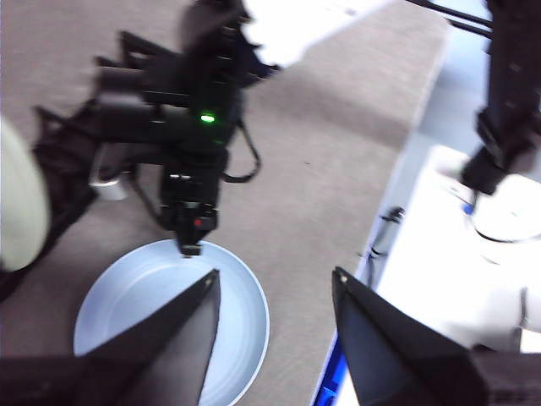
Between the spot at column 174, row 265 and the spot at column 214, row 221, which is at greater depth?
the spot at column 174, row 265

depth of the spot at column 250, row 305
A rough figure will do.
0.45 meters

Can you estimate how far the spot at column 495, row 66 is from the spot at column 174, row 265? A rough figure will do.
0.43 meters

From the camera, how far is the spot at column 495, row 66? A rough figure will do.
0.41 meters

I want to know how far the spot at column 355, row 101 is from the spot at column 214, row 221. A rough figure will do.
0.38 meters

